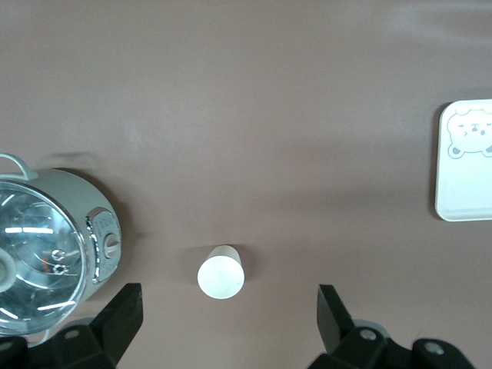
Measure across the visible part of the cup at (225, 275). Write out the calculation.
Actual size ~ 7.6 cm
Edge pixels: (205, 260), (242, 287)
Size in pixels = sqrt((242 - 205)**2 + (287 - 260)**2) = 46 px
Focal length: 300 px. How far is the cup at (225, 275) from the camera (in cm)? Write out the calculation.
Distance = focal length * actual size / size in pixels = 300 * 7.6 / 46 = 49.6 cm
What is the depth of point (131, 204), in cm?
56.0
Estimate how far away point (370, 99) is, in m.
0.533
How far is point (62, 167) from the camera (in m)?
0.548
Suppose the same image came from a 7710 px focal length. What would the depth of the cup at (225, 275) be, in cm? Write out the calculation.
Distance = focal length * actual size / size in pixels = 7710 * 7.6 / 46 = 1273.8 cm
